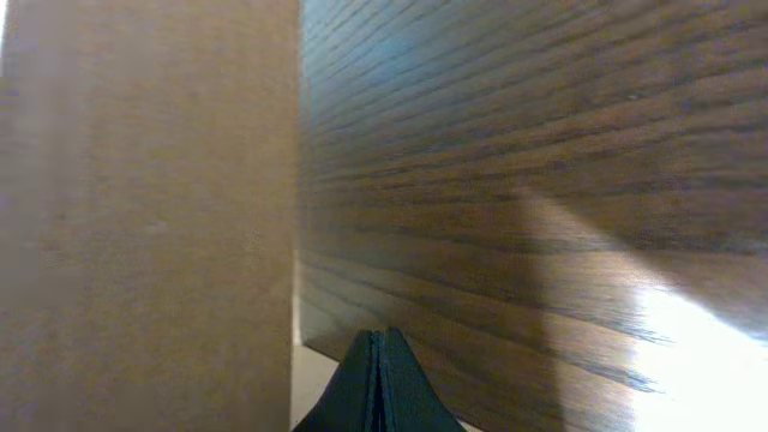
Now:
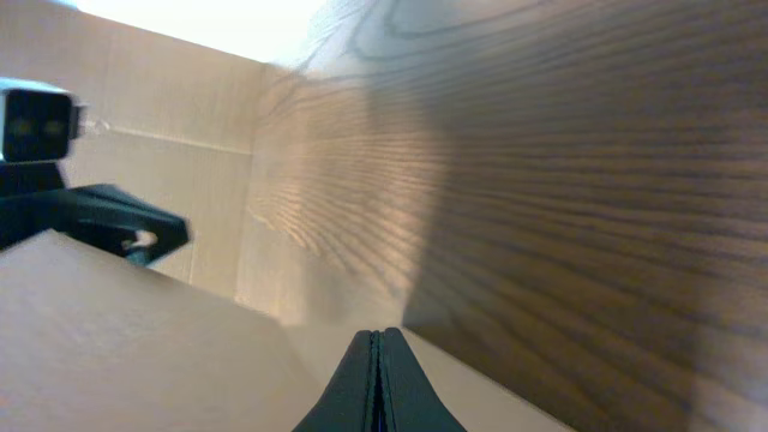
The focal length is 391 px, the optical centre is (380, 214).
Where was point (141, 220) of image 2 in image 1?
moved
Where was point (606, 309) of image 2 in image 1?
[447, 267]
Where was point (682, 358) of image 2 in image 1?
[517, 297]
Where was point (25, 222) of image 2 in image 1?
out of view
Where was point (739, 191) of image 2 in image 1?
[510, 103]
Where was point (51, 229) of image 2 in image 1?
out of view
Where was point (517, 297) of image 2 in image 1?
[377, 281]
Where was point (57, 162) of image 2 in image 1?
out of view
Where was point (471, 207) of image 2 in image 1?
[316, 200]
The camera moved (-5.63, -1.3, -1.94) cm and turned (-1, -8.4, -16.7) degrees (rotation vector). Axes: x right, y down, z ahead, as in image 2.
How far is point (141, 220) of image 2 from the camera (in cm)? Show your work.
Match in image 1: it moved, so can't triangulate
Depth by eye ≈ 22.0 cm
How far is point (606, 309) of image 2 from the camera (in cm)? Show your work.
Match in image 1: (447, 267)
Lens distortion: small
Without the rotation = (447, 267) rotated by (1, 8.4, 16.7) degrees = (489, 288)
Parallax in x = 489 − 606 = -117 px
Pixels from centre = 489 − 380 = 109 px
Depth = (focal length × move right − pixels from centre × move ahead) / parallax = (391 × (-5.63) − 109 × (-1.94)) / (-117) = (-2201.33 − (-211.46)) / (-117) = -1989.87 / (-117) = 17.0 cm
